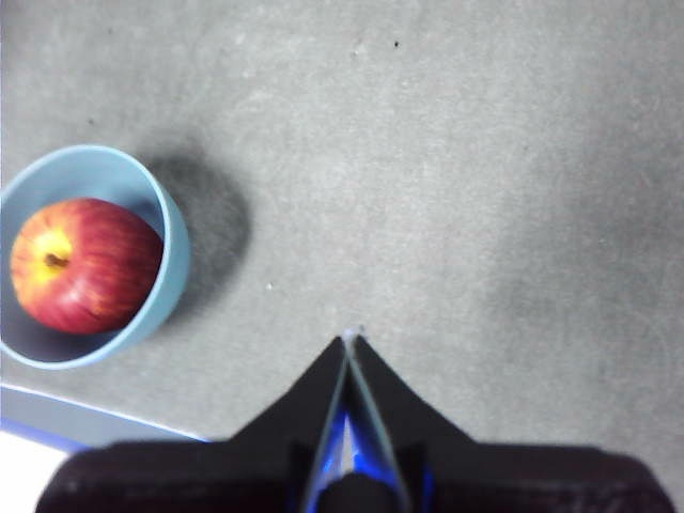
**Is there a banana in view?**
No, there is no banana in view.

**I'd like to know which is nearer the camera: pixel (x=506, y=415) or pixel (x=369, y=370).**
It's pixel (x=369, y=370).

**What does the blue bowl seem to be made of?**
It seems to be made of plastic.

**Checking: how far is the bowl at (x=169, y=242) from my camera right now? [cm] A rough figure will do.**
Maybe 25 cm.

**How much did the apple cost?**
Can't tell from the photo.

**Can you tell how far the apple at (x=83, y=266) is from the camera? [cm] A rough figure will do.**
Its depth is about 24 cm.

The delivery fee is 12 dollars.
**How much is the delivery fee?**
The delivery fee is 12 dollars.

